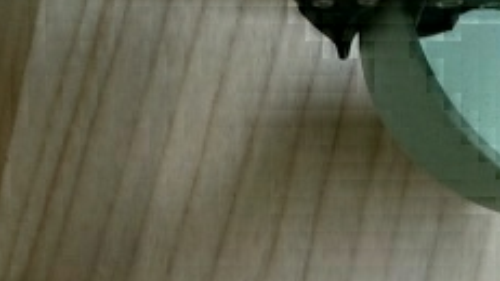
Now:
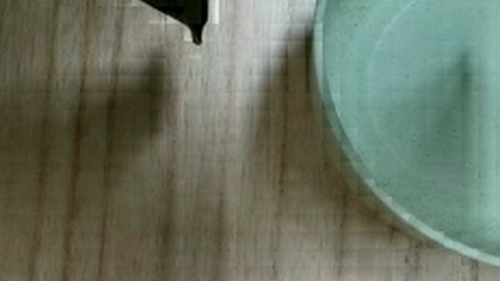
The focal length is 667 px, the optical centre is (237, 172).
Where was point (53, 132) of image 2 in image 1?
[50, 133]
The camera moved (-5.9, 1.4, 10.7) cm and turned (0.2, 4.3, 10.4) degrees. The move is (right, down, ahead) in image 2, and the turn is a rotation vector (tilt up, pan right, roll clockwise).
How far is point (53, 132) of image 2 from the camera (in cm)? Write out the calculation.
Same point in image 1: (50, 133)
Lens distortion: small
Corrected for the turn = (50, 133) rotated by (-0.2, -4.3, -10.4) degrees = (-9, 174)
Parallax in x = -9 − 53 = -62 px
Pixels from centre = -9 − 237 = -246 px
Depth = (focal length × move right − pixels from centre × move ahead) ÷ parallax = (667 × (-5.9) − (-246) × 10.7) ÷ (-62) = (-3935.3 − (-2632.2)) ÷ (-62) = -1303.1 ÷ (-62) = 21.0 cm
